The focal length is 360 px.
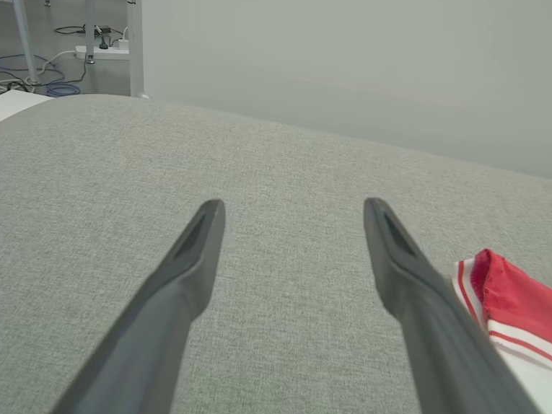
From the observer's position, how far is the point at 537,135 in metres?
0.668

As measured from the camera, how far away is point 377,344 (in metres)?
0.232

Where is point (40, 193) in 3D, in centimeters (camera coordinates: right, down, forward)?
(-19.3, -1.1, 28.9)

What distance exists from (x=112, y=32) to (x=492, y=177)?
1.845 metres

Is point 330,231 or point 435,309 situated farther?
point 330,231

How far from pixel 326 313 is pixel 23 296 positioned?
0.630ft

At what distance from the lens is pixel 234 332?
223mm

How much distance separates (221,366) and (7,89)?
4.586 ft

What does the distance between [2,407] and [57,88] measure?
136.4cm

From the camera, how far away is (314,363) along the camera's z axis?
21.7 cm

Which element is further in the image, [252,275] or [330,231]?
[330,231]

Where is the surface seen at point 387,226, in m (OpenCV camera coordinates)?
(0.029, 0.005, 0.093)

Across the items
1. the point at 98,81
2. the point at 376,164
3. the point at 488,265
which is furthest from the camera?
the point at 98,81

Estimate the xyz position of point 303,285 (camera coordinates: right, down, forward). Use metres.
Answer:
(0.020, 0.056, 0.257)

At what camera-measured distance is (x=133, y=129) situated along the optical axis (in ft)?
1.296

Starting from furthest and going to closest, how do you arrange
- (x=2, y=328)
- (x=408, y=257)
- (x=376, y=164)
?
1. (x=376, y=164)
2. (x=2, y=328)
3. (x=408, y=257)

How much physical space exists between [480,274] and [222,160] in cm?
25.2

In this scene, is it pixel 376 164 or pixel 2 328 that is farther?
pixel 376 164

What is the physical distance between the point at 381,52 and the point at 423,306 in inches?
25.65

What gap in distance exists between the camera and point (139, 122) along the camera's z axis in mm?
414

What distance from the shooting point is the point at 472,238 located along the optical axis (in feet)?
1.082

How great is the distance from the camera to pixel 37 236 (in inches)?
9.99

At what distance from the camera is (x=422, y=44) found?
0.606 m
